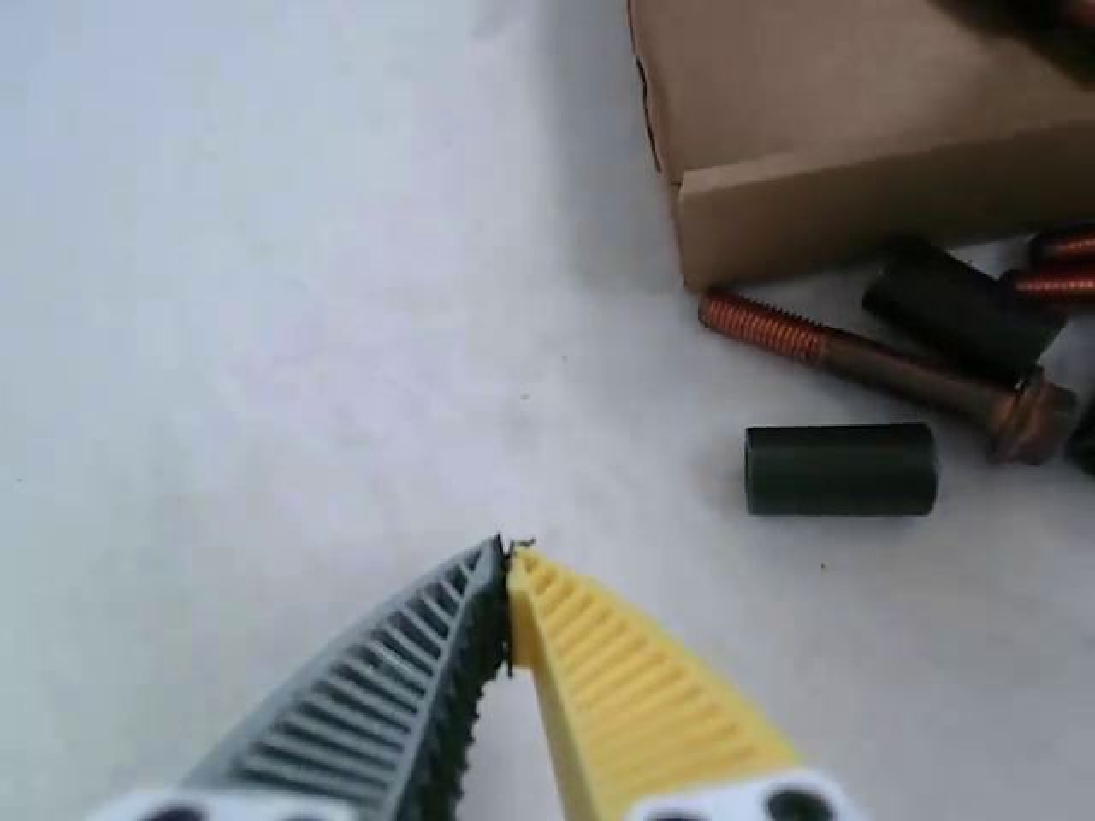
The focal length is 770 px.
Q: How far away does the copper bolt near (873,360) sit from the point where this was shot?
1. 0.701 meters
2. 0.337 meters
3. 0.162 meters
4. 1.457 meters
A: 3
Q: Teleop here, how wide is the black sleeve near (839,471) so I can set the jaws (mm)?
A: 18 millimeters
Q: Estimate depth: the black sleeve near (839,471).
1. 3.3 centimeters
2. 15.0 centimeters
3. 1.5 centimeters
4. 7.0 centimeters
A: 2
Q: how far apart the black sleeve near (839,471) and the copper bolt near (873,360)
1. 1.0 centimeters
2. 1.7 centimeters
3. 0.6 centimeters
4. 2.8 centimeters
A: 4
